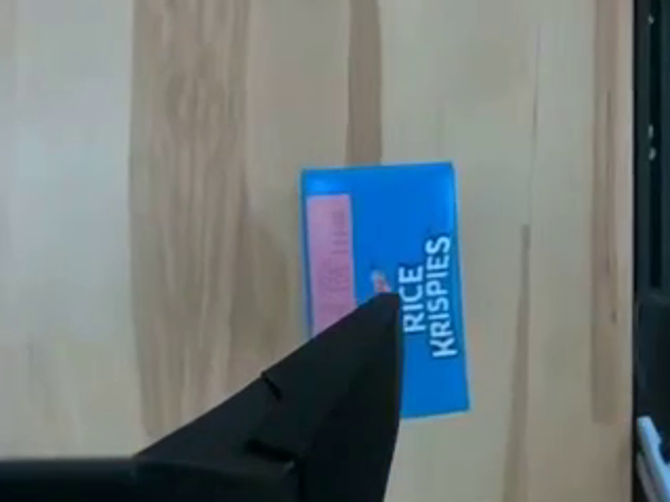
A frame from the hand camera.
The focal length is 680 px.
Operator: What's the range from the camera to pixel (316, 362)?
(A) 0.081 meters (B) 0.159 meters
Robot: (A) 0.081 meters
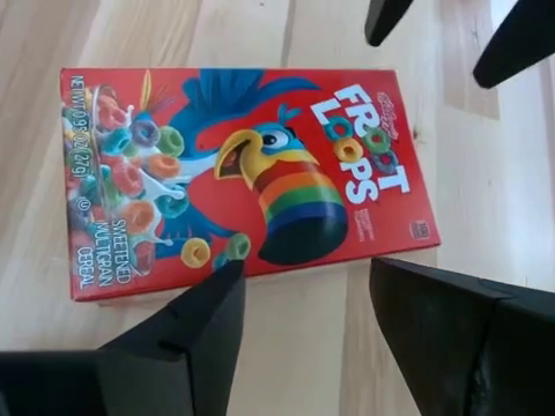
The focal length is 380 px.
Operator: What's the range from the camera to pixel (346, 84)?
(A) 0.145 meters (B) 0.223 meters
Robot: (A) 0.145 meters
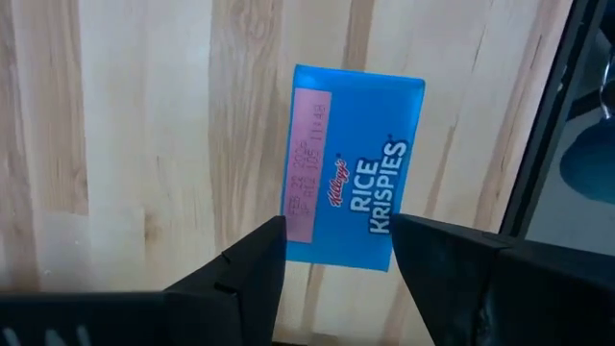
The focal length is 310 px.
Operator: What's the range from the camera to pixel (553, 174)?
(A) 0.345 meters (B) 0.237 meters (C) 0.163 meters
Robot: (B) 0.237 meters
